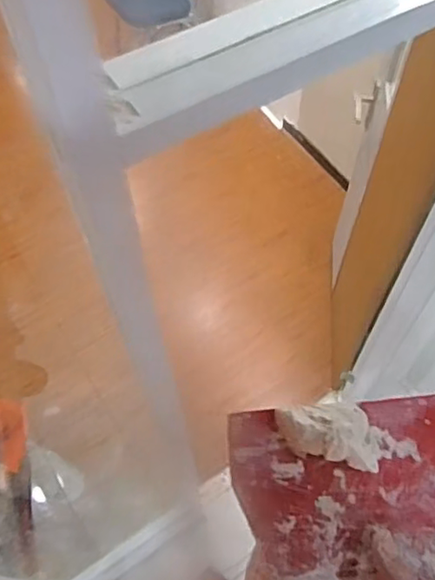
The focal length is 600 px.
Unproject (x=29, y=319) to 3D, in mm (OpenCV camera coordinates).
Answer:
(-852, 138, 2830)

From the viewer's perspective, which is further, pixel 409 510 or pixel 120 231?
pixel 120 231

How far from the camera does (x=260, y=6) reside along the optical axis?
666mm

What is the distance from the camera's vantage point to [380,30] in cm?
65.8

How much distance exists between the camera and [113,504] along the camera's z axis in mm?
2330

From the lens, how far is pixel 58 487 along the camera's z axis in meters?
2.36

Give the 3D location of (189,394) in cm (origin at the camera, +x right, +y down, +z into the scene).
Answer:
(-12.5, 49.3, 284.7)

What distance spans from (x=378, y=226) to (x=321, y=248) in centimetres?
60.3

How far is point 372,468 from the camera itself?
0.38 meters

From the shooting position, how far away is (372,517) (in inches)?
14.82

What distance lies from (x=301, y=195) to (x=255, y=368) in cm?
85.6

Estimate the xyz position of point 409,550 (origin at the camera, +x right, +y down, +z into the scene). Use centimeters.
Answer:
(12.4, 16.8, 37.6)

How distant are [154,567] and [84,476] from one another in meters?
0.46

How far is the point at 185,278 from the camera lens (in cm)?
296.3

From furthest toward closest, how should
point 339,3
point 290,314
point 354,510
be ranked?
1. point 290,314
2. point 339,3
3. point 354,510

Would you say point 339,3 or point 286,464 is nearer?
point 286,464

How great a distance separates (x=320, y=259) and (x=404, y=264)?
1065 mm

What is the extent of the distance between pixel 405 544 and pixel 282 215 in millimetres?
2583

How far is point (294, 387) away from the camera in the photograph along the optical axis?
8.775ft

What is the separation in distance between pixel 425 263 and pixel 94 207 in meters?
1.23

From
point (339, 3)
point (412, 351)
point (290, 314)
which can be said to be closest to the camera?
point (339, 3)

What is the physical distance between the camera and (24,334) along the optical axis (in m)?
2.80

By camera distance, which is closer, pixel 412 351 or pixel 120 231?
pixel 120 231
